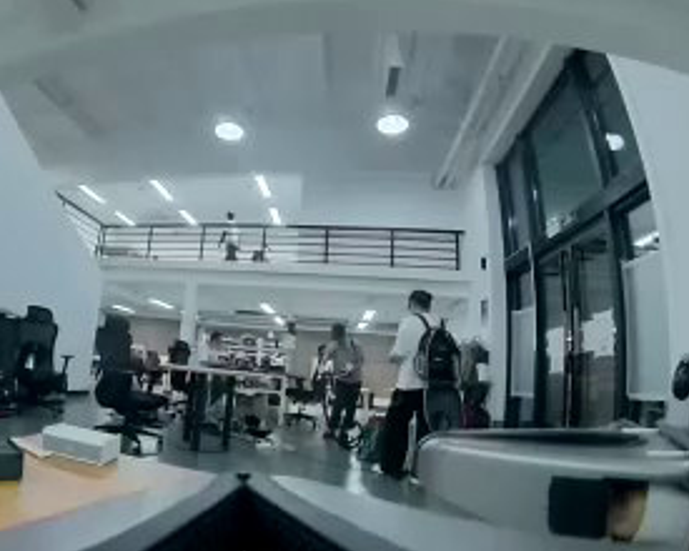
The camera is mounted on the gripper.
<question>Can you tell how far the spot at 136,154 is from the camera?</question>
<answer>approximately 5.76 m</answer>
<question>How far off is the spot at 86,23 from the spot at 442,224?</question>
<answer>approximately 6.09 m</answer>
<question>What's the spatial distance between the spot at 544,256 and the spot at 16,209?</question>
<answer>approximately 6.01 m</answer>
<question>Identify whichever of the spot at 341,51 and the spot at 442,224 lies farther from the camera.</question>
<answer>the spot at 442,224</answer>
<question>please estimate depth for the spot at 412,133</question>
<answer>approximately 5.97 m</answer>
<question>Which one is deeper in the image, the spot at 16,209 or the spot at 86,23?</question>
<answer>the spot at 16,209</answer>
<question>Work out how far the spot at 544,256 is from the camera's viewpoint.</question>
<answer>approximately 4.65 m</answer>
